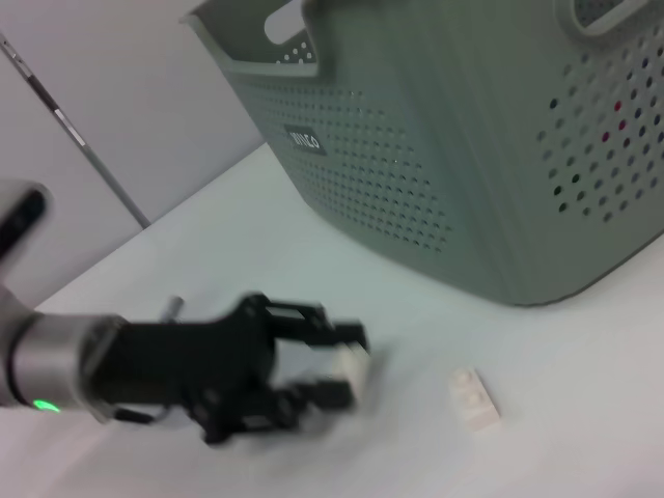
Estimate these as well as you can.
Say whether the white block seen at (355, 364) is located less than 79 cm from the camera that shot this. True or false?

True.

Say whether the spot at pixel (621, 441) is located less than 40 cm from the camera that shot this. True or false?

True.

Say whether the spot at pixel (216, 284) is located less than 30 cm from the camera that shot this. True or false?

False.

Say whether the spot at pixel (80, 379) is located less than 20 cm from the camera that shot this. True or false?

False.

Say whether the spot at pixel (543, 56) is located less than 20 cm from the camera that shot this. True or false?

False.

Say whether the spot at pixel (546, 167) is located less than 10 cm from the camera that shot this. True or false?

False.

